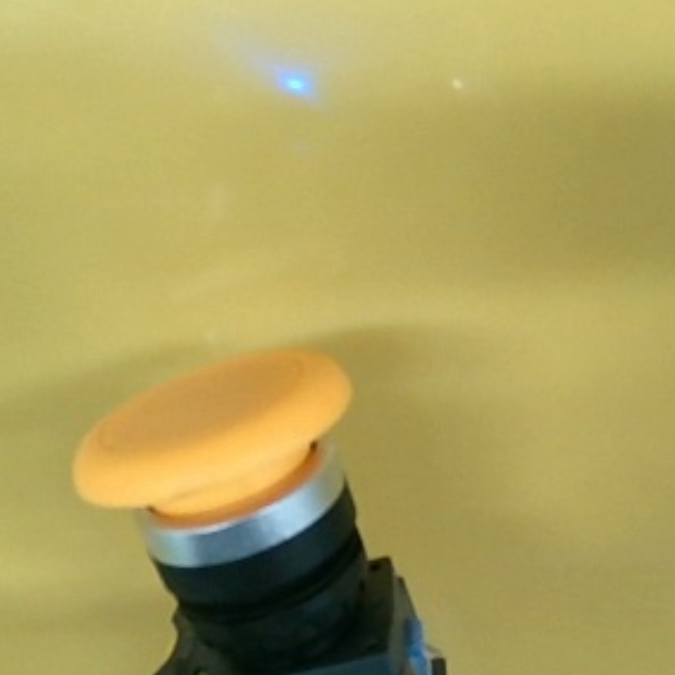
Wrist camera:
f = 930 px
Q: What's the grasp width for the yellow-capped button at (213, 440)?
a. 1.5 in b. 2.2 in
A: a.
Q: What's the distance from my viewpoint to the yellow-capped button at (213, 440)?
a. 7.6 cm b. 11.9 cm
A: b.
